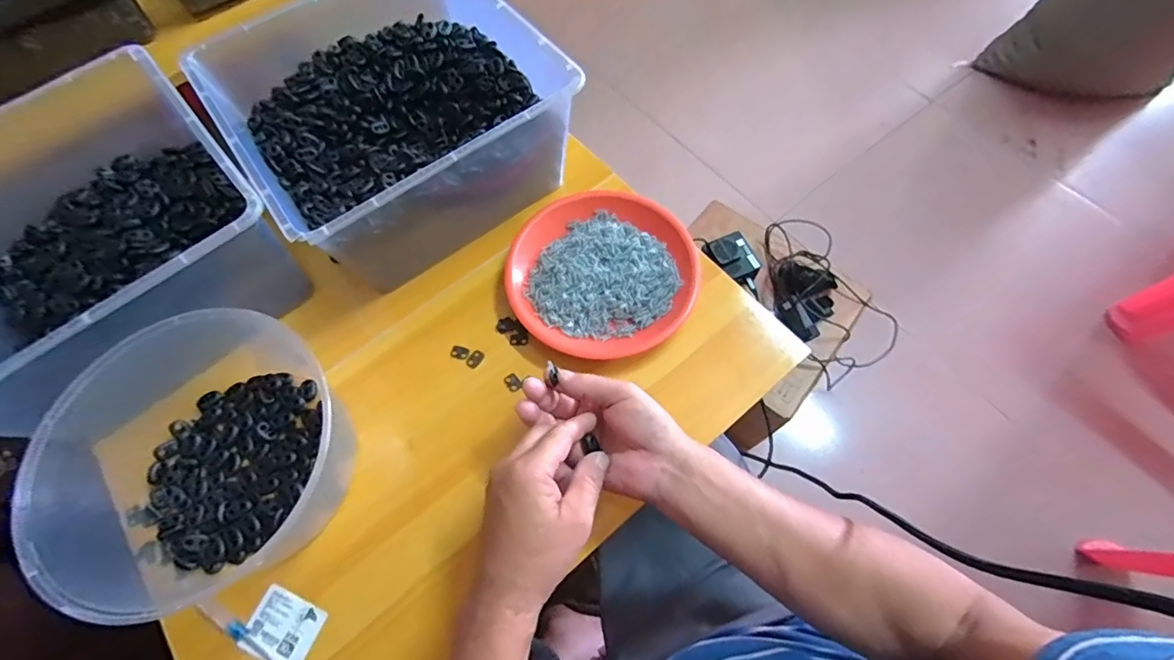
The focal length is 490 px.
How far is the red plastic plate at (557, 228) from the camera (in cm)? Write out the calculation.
Edges: (502, 278), (700, 277)
Physical span: about 20.4 cm
Apparent span = sqrt((700 - 502)^2 + (278 - 277)^2) = 198 px
Distance from the camera = focal length * physical span / apparent span = 490 * 20.4 / 198 = 50.5 cm
